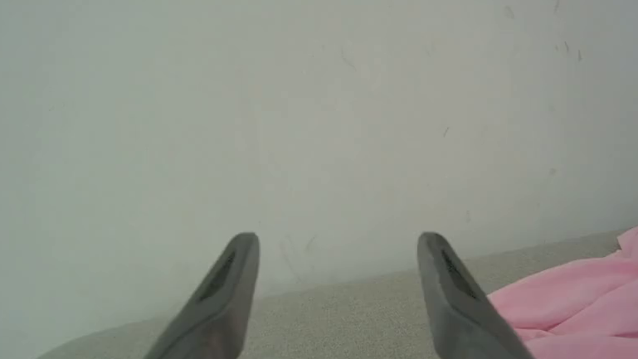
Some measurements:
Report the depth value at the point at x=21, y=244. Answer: About 53.2 cm
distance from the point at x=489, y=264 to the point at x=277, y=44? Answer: About 33.2 cm
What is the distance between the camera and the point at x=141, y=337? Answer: About 44.3 cm
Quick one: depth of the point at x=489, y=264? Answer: About 41.5 cm
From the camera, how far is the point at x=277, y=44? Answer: About 46.1 cm
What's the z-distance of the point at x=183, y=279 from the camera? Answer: About 56.5 cm
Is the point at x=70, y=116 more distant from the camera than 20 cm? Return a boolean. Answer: True
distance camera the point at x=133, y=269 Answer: About 55.6 cm
